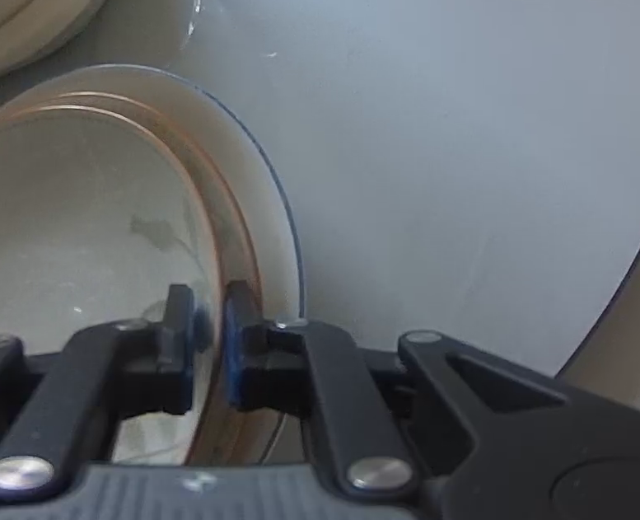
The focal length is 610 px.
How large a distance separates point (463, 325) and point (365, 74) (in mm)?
101

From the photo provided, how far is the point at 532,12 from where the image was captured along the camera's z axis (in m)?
0.21

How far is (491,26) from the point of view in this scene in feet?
0.70

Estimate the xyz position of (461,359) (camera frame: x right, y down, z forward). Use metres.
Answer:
(0.022, 0.015, 0.090)

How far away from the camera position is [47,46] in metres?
0.27

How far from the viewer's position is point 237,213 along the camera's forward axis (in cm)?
16.2

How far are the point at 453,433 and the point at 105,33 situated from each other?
27.4 centimetres

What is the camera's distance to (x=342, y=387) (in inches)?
3.23

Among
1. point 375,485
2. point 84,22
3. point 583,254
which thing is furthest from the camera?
point 84,22

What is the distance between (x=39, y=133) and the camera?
187 millimetres

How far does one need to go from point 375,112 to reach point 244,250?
9.1 cm

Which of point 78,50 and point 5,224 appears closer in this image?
point 5,224

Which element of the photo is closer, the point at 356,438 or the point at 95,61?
the point at 356,438

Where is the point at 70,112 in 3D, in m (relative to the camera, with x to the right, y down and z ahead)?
(-0.080, -0.047, 0.182)

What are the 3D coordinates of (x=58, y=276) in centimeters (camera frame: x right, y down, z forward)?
(-8.5, 0.7, 18.7)

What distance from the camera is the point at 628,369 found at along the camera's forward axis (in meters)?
0.19

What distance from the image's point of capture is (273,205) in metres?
0.17

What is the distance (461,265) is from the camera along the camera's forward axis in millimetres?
198

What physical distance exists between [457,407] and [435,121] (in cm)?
15.4

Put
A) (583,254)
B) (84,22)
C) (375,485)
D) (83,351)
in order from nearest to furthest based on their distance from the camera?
1. (375,485)
2. (83,351)
3. (583,254)
4. (84,22)

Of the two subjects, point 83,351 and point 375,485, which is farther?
point 83,351

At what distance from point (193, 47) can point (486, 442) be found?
9.26 inches

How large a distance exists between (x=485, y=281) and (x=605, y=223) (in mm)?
45
